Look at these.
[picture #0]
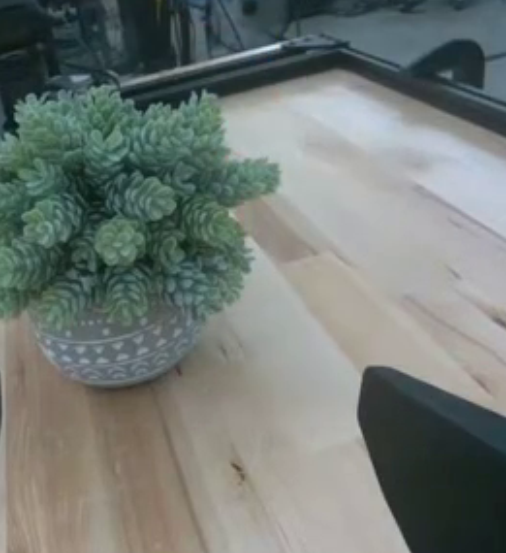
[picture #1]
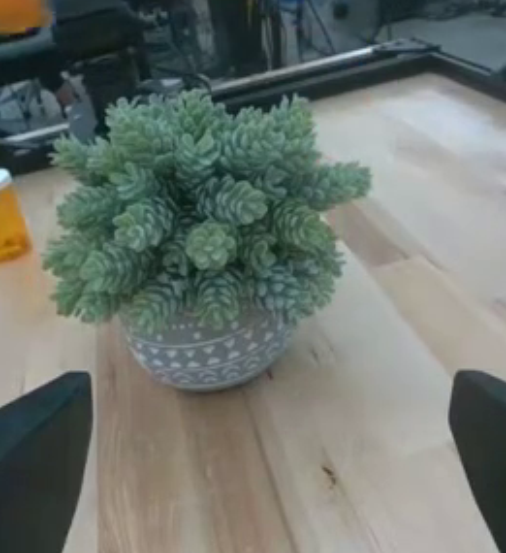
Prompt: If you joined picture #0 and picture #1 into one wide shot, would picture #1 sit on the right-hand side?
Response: no

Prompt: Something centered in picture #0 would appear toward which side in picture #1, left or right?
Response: right

